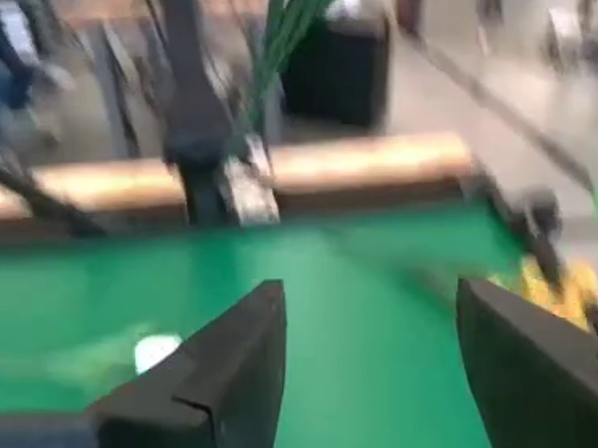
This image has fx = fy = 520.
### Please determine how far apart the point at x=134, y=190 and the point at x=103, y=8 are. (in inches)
47.9 in.

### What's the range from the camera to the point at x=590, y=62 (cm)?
357.5 cm.

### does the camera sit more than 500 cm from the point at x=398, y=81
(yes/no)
No.

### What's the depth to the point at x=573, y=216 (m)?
2.134 m.

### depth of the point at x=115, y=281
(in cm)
58.4 cm.

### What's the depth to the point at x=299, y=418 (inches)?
17.2 in.

